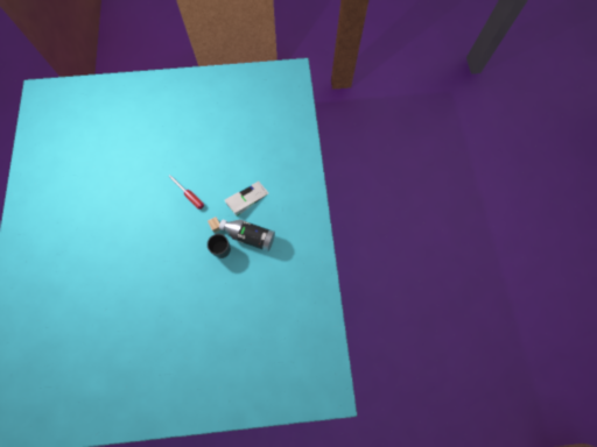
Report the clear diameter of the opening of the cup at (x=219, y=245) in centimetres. 5.6
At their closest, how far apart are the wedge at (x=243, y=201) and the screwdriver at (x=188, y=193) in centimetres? 6.6
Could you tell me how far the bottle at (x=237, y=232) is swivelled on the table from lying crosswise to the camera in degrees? 19
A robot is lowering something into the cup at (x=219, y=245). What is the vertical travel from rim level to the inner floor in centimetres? 5.6
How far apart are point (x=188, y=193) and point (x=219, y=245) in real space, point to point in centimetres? 19.1
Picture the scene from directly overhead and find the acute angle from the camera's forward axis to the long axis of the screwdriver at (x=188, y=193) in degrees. 47
